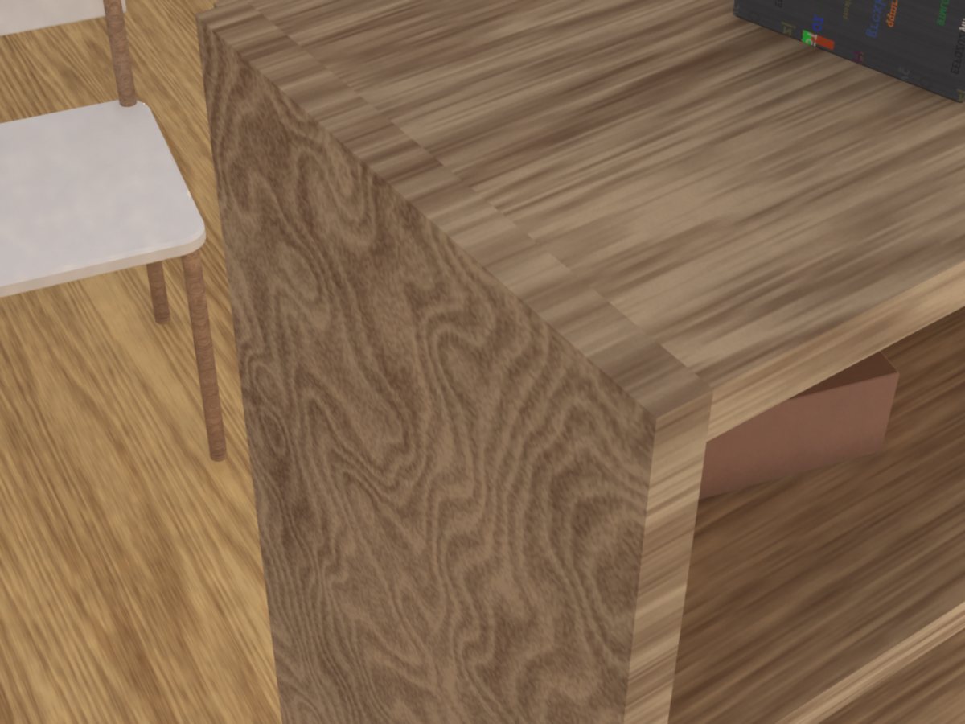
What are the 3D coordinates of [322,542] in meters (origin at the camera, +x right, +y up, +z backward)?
(-0.050, -0.057, -0.507)

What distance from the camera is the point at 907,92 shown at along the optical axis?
15.85 inches

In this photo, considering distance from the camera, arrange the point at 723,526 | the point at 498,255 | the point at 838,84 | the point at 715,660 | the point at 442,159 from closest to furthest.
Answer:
the point at 498,255 < the point at 442,159 < the point at 838,84 < the point at 715,660 < the point at 723,526

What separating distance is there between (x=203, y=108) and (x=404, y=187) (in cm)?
319.0

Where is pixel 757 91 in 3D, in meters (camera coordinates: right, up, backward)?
(0.069, 0.068, -0.402)

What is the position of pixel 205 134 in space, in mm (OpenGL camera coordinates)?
(-583, 478, -3387)

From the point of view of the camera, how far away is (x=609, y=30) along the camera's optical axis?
1.392ft

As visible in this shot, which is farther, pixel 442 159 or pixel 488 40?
pixel 488 40

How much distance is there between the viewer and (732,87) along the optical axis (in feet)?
1.324

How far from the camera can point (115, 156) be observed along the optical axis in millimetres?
2509

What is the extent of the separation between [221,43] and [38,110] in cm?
319.1

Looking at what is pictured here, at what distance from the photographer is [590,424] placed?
1.096 ft

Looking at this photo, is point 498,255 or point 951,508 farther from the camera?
point 951,508

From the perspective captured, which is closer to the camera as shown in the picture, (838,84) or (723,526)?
(838,84)

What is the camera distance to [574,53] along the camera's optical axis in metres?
0.415

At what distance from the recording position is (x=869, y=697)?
24.06 inches

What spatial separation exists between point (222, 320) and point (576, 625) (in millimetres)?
2603

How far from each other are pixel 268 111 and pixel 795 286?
14.8cm

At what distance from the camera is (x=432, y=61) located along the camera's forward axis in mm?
412

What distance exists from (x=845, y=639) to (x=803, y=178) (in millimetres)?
146

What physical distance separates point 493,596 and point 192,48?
3.396m

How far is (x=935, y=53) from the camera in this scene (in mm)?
395

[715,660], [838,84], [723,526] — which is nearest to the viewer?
[838,84]
